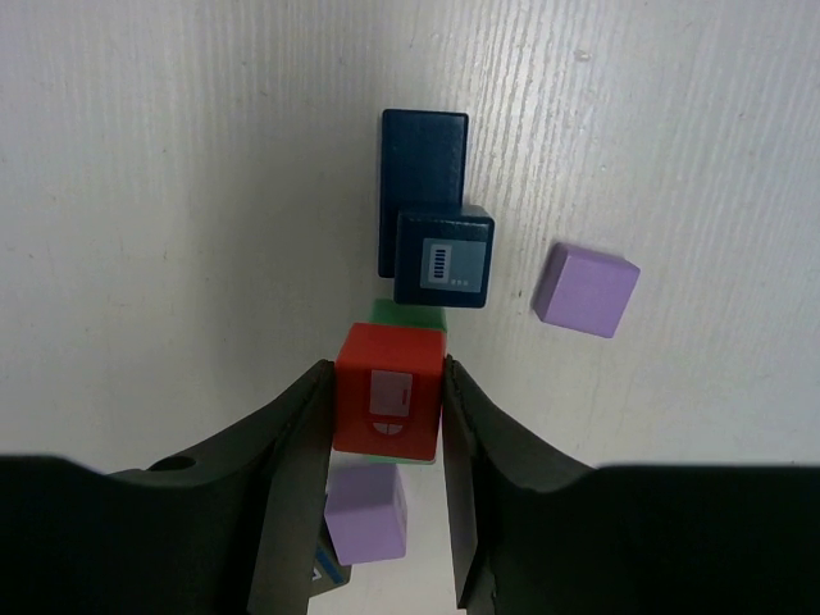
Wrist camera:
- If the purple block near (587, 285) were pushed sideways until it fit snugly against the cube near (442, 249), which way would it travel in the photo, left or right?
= left
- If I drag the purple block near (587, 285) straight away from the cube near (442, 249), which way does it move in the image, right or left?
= right
